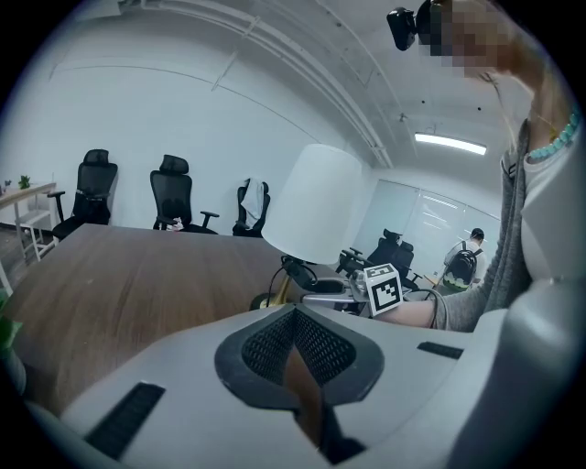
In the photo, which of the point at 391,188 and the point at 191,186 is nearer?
the point at 191,186

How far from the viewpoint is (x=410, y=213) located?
8.301 feet

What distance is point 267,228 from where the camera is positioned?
8.75 inches

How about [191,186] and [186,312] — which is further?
[191,186]

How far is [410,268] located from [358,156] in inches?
109.59

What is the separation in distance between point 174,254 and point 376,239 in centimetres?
366.6

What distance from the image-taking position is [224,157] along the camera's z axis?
1.451m

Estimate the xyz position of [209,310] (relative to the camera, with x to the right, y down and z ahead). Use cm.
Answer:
(-19.7, 17.5, 27.4)

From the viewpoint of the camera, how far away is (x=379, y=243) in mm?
2079

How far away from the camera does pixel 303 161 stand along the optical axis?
19.8cm

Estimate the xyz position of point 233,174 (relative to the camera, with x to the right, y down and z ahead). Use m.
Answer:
(-0.758, -0.787, 1.587)

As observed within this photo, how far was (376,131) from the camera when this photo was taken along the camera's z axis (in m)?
2.422

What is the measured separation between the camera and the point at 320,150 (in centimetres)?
18.4

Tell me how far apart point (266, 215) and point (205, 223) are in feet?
2.843

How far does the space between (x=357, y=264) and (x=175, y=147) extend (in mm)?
2758

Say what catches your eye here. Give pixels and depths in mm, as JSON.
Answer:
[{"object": "lamp", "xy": [315, 201], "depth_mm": 189}]

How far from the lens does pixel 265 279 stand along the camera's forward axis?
0.475 m

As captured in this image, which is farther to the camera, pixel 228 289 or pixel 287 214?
pixel 228 289
